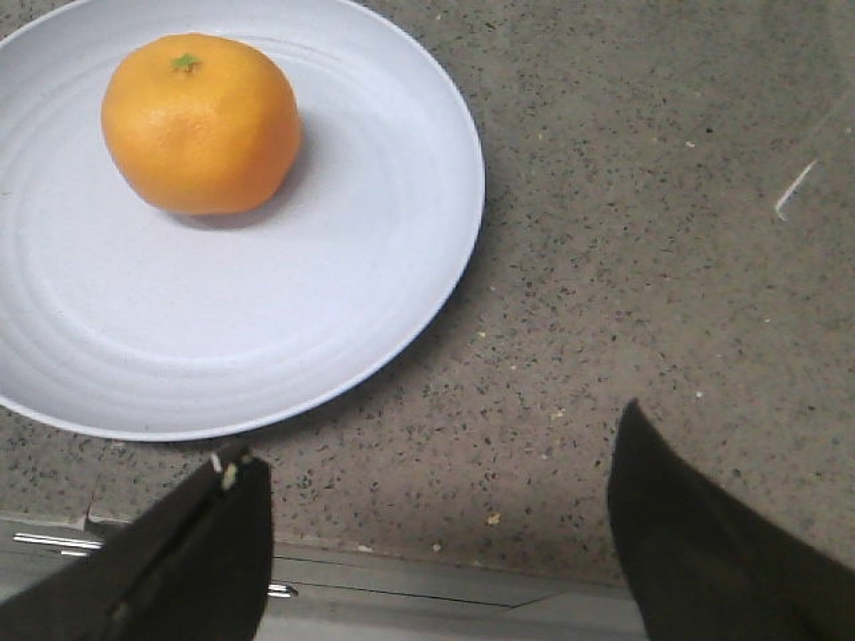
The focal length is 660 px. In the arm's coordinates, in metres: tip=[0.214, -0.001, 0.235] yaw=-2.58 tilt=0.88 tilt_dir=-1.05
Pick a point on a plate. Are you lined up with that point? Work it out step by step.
Plate: at (155, 326)
Going straight down, the gripper lands at: (422, 584)
Offset right in the picture ≈ -0.105 m
Offset up in the picture ≈ 0.093 m
Picture right, in the arm's axes = (cos(yaw), sin(yaw)) = (cos(-2.58), sin(-2.58)) = (-0.846, -0.533)
Picture up, in the arm's axes = (-sin(yaw), cos(yaw)) = (0.533, -0.846)
Move = offset right × picture right + offset up × picture up = -0.105 × (-0.846, -0.533) + 0.093 × (0.533, -0.846) = (0.138, -0.023) m
New position = tip + move = (0.214, -0.001) + (0.138, -0.023) = (0.352, -0.024) m
Distance to move = √(0.138² + (-0.023)²) = 0.140 m
Lined up (within 0.02 m)? 0.140 ≥ 0.02, so no
